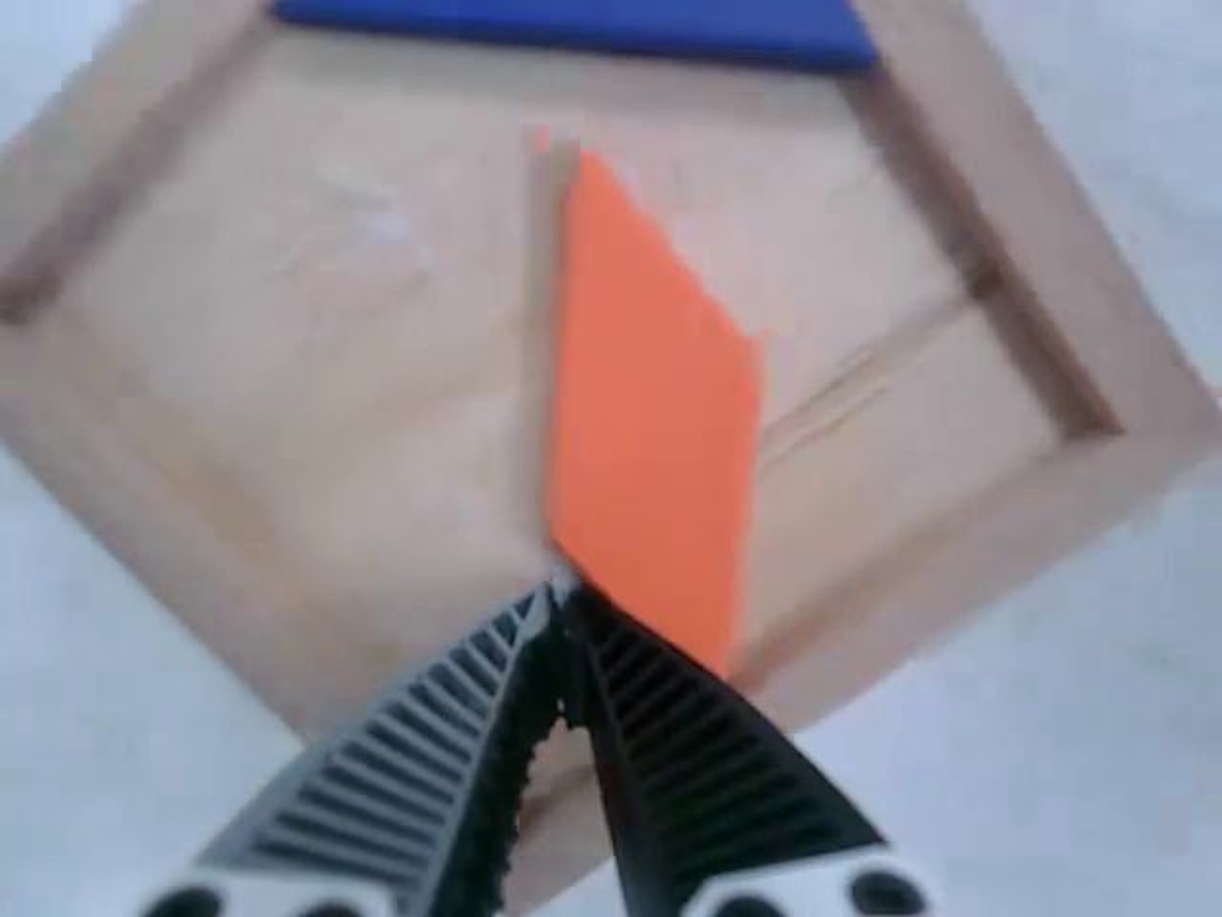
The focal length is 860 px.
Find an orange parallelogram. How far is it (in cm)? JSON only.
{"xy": [650, 402], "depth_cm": 11.1}
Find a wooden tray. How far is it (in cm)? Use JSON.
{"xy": [1098, 325], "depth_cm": 10.6}
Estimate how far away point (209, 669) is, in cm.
12.5
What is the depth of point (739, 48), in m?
0.097
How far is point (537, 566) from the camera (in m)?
0.118
